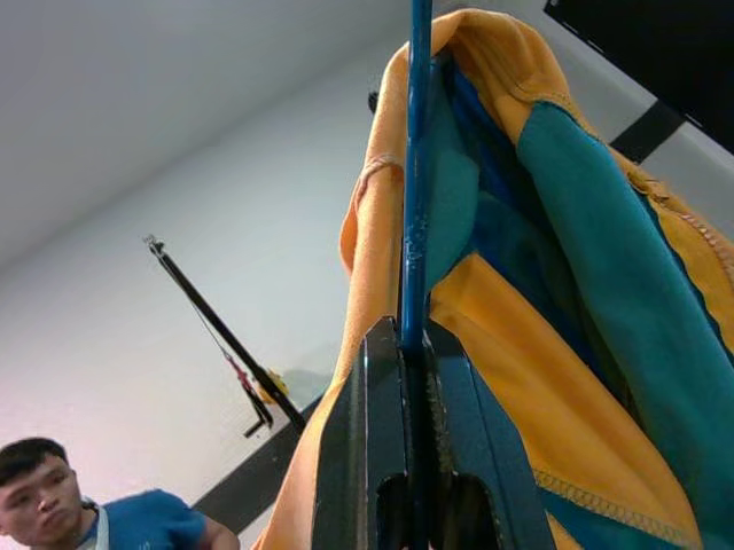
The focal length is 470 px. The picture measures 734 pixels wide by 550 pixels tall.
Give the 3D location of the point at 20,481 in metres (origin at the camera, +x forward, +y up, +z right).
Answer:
(0.949, -0.438, -0.716)

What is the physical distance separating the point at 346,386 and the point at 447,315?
0.057 metres

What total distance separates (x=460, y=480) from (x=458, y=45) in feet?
0.495

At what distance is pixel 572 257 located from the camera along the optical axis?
144 mm

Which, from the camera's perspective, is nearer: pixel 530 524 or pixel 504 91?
pixel 530 524

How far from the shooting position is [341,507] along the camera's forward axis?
6.2 centimetres

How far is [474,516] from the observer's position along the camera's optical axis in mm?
63

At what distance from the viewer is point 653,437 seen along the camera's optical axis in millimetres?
130

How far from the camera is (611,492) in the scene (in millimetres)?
117

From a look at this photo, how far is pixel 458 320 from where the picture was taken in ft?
0.411

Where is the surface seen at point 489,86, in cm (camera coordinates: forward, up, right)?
(16.4, 6.6, 4.4)

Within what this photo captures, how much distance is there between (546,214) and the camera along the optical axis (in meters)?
0.154

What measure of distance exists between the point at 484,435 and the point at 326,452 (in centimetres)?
2.4

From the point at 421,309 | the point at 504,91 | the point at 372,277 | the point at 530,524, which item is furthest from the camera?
the point at 504,91

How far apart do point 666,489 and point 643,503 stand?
10 millimetres

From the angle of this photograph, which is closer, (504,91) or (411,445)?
(411,445)

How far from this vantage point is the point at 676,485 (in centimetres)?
12.5

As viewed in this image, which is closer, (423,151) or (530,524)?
(530,524)

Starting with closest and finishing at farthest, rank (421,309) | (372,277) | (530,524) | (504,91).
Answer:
(530,524)
(421,309)
(372,277)
(504,91)

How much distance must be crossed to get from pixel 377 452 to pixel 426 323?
3.4 cm

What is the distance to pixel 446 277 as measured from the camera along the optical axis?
133 millimetres

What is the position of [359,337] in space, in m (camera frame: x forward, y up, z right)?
(0.113, -0.017, -0.002)
